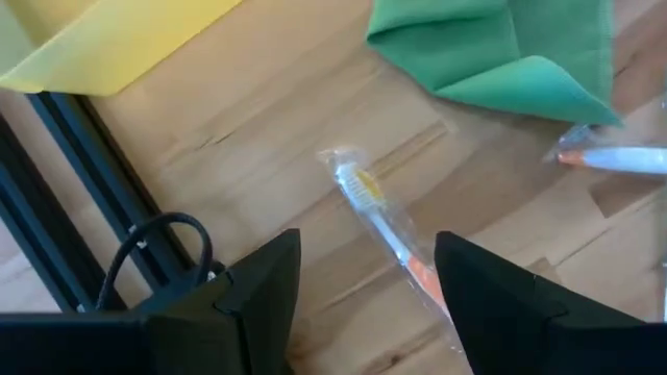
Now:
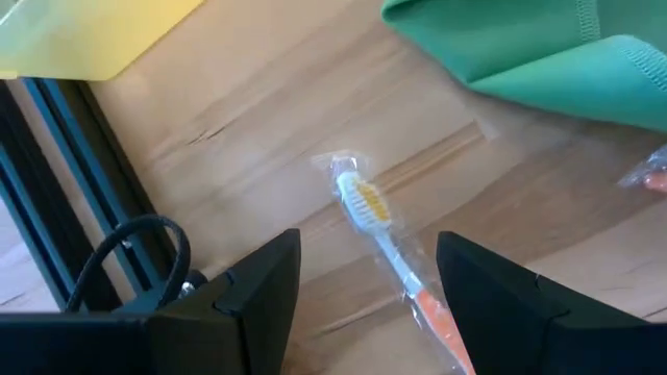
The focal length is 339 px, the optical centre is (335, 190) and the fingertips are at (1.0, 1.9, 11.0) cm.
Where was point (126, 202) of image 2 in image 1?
[138, 205]
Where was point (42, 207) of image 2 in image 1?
[46, 218]
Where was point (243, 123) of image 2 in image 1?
[247, 129]
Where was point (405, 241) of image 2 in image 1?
[396, 216]
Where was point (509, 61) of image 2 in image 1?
[461, 74]
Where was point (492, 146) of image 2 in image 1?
[455, 138]
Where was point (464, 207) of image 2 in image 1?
[439, 186]
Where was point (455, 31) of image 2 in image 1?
[421, 53]
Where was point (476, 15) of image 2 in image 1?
[435, 41]
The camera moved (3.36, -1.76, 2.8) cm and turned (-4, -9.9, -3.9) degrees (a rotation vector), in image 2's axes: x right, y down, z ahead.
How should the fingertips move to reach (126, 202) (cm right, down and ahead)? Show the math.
Match in image 1: (138, 205)
Lens distortion: small
Without the rotation = (138, 205) rotated by (4, 9.9, 3.9) degrees = (210, 171)
Parallax in x = 210 - 126 = 84 px
Pixels from centre = 210 - 335 = -125 px
Depth = (focal length * move right - pixels from centre * move ahead) / parallax = (339 * 3.36 - (-125) * 2.8) / 84 = (1139.04 - (-350)) / 84 = 1489.04 / 84 = 17.7 cm
Right of the camera = (x - centre x) * depth / focal length = (126 - 335) * 17.7 / 339 = -10.9 cm
Down from the camera = (y - centre y) * depth / focal length = (202 - 190) * 17.7 / 339 = 0.6 cm
From the fingertips = (right, down, depth) - fingertips = (-10.9, 0.6, 17.7) - (1.0, 1.9, 11.0) = (-11.9, -1.3, 6.7) cm
Is that point where the fingertips would close? no
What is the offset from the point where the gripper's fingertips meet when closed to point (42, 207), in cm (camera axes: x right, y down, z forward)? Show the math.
Match in image 1: (46, 218)
Lens distortion: small
Without the rotation = (46, 218) rotated by (4, 9.9, 3.9) degrees = (135, 177)
Parallax in x = 135 - 42 = 93 px
Pixels from centre = 135 - 335 = -200 px
Depth = (focal length * move right - pixels from centre * move ahead) / parallax = (339 * 3.36 - (-200) * 2.8) / 93 = (1139.04 - (-560)) / 93 = 1699.04 / 93 = 18.3 cm
Right of the camera ≈ -16.1 cm
Down from the camera ≈ 1.0 cm
From the fingertips = (right, down, depth) - fingertips = (-16.1, 1.0, 18.3) - (1.0, 1.9, 11.0) = (-17.1, -0.9, 7.3) cm
Is that point where the fingertips would close? no
